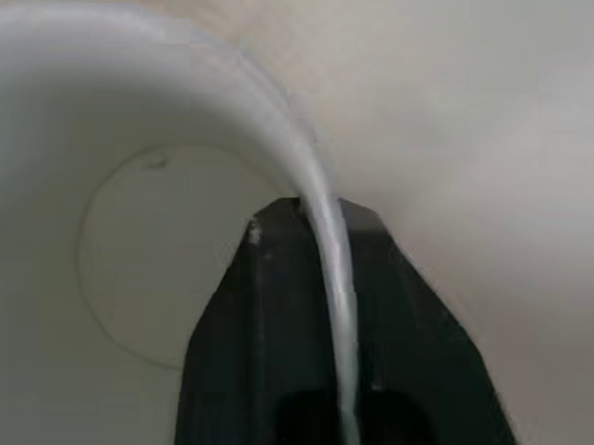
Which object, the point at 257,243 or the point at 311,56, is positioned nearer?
the point at 257,243

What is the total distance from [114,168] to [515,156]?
0.10 meters

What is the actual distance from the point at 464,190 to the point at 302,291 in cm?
9.6

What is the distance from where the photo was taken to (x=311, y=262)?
0.07 metres

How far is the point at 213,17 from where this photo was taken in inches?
5.80

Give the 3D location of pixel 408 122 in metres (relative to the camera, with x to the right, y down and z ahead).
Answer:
(0.027, -0.025, 0.151)

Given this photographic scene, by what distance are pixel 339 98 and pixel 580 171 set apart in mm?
60

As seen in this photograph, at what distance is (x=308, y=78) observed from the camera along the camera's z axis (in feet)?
0.49

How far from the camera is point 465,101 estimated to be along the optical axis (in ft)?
0.49

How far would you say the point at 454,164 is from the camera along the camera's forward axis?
0.15 metres

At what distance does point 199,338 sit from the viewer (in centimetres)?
6.5

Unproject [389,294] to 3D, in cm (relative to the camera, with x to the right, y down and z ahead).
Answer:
(1.0, 0.7, 6.6)

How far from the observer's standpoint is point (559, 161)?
15.2 centimetres

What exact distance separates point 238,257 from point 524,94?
10.6 centimetres

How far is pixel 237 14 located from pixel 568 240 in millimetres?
97

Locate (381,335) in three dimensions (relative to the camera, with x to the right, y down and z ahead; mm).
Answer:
(8, 11, 63)

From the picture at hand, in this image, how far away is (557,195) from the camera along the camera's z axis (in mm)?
153

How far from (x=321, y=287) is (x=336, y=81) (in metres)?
0.09

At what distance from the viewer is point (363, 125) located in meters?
0.15
